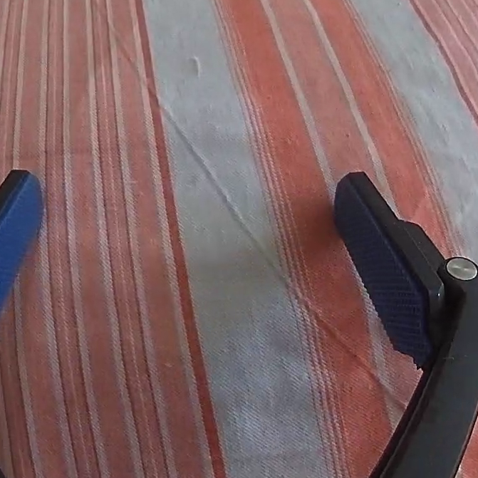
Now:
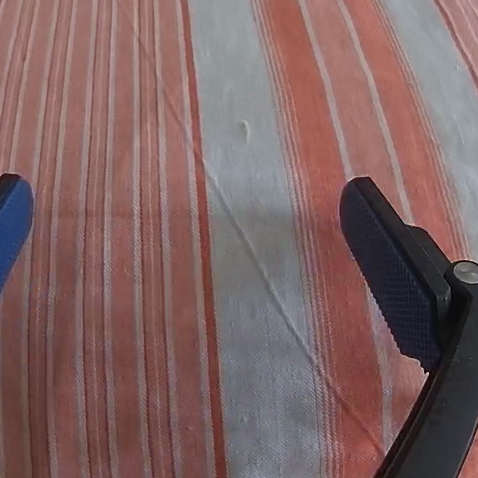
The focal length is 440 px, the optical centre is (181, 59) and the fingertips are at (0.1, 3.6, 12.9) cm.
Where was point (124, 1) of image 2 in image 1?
out of view
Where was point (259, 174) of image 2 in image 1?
[213, 104]
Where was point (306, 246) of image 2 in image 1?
[266, 168]
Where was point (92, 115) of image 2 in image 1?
[48, 64]
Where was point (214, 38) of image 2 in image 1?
out of view
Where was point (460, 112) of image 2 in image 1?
[407, 42]
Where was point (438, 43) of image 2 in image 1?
out of view
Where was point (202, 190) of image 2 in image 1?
[158, 122]
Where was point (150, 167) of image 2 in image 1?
[106, 104]
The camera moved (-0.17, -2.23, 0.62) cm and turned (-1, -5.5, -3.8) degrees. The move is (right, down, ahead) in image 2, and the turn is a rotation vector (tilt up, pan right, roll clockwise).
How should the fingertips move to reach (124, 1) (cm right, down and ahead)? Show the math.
In image 1: out of view, so can't triangulate
Estimated depth ≈ 17.6 cm
Right of the camera = (x - centre x) * depth / focal length = (124 - 181) * 17.6 / 440 = -2.3 cm
Down from the camera = (y - centre y) * depth / focal length = (1 - 59) * 17.6 / 440 = -2.3 cm
From the fingertips = (right, down, depth) - fingertips = (-2.3, -2.3, 17.6) - (0.1, 3.6, 12.9) = (-2.4, -5.9, 4.7) cm
Would closing now pinch that exact spot? no
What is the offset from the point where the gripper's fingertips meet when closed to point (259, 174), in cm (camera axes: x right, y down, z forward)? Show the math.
In image 1: (213, 104)
Lens distortion: small
Without the rotation = (213, 104) rotated by (1, 5.5, 3.8) degrees = (253, 100)
Disparity in y = 100 - 174 = -74 px
Pixels from centre = 100 - 59 = 41 px
Depth = (focal length * move down - pixels from centre * move ahead) / disparity = (440 * (-2.23) - 41 * 0.62) / (-74) = (-981.2 - 25.42) / (-74) = -1006.62 / (-74) = 13.6 cm
Right of the camera ≈ 2.5 cm
Down from the camera ≈ 3.7 cm
From the fingertips = (right, down, depth) - fingertips = (2.5, 3.7, 13.6) - (0.1, 3.6, 12.9) = (2.4, 0.1, 0.7) cm
Would closing now pinch that exact spot? maybe
